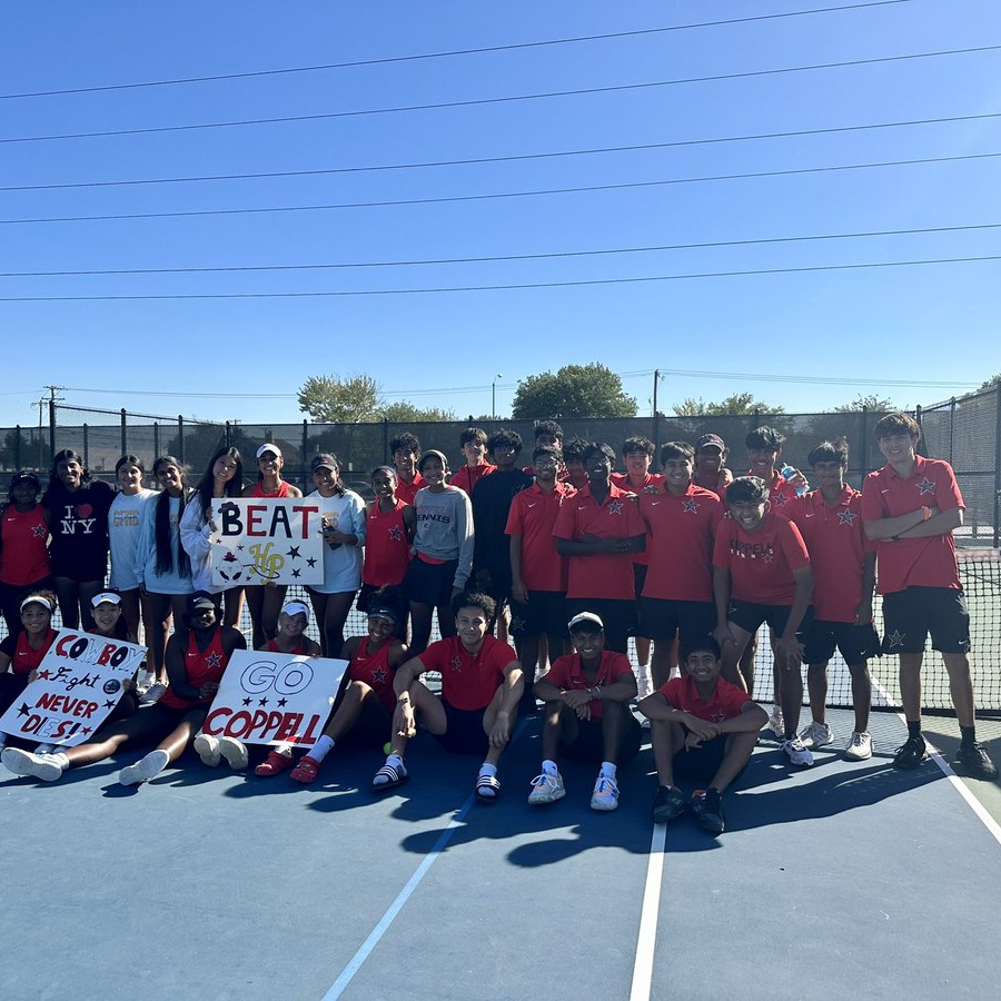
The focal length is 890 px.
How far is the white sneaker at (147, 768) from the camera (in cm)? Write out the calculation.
Edge pixels: (119, 784), (169, 753)
Physical span parallel to the image plane: about 34.2 cm
Apparent span = sqrt((169 - 119)^2 + (784 - 753)^2) = 59 px
Depth = focal length * physical span / apparent span = 890 * 34.2 / 59 = 515.9 cm
